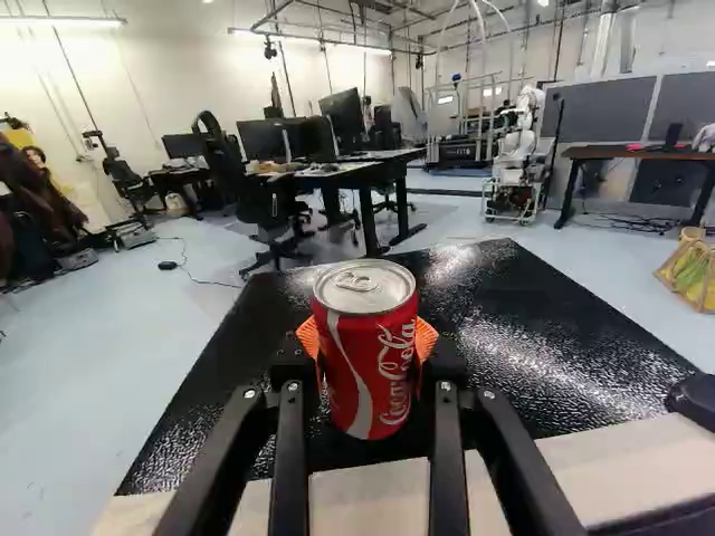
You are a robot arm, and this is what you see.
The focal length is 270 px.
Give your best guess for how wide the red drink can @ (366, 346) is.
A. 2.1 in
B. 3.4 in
A. 2.1 in
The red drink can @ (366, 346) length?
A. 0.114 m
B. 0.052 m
A. 0.114 m
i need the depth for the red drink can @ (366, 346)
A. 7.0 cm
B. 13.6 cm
B. 13.6 cm
